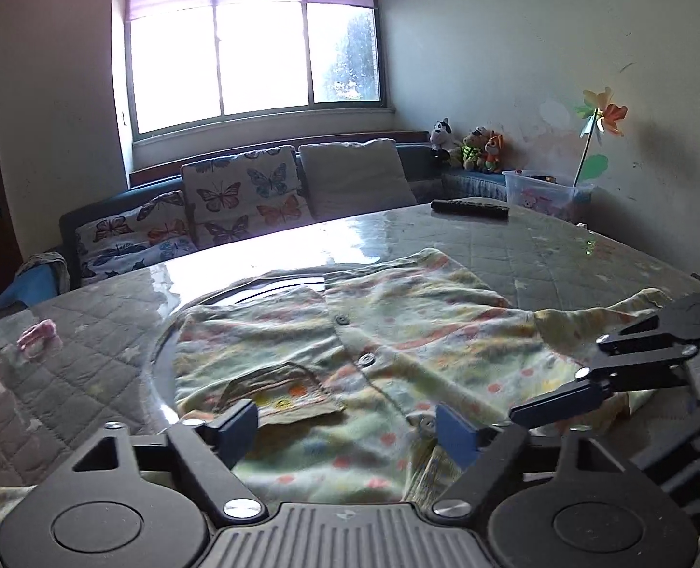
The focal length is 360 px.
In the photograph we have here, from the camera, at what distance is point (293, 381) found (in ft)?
0.88

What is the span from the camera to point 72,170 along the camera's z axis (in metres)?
1.45

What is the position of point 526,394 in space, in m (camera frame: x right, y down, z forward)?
(0.127, 0.076, 0.225)

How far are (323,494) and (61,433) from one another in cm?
23.7

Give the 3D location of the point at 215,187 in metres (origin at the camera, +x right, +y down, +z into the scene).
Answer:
(-0.668, -0.494, 1.673)

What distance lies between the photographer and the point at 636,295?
1.094 feet

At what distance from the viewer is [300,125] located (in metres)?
2.56

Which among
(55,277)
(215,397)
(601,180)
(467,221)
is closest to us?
(215,397)

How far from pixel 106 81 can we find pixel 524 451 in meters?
2.22

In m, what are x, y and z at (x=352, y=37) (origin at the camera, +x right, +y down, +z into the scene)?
(0.021, -2.131, 2.559)

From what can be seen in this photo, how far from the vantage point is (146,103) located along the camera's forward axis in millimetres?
2090

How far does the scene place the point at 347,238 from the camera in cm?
58.5

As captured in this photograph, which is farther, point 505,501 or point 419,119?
point 419,119

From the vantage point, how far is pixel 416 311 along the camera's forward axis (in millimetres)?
360

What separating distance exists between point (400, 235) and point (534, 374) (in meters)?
0.37

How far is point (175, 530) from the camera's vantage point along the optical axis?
45 mm

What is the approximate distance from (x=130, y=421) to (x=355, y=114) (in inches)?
114.95

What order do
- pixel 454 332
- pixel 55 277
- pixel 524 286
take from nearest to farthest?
pixel 454 332 < pixel 524 286 < pixel 55 277

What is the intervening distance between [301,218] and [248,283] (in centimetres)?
143.7

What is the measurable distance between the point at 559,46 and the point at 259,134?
207.2 cm

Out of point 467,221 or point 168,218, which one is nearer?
point 467,221

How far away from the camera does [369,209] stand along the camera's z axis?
6.442 feet

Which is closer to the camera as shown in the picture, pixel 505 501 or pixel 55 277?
pixel 505 501
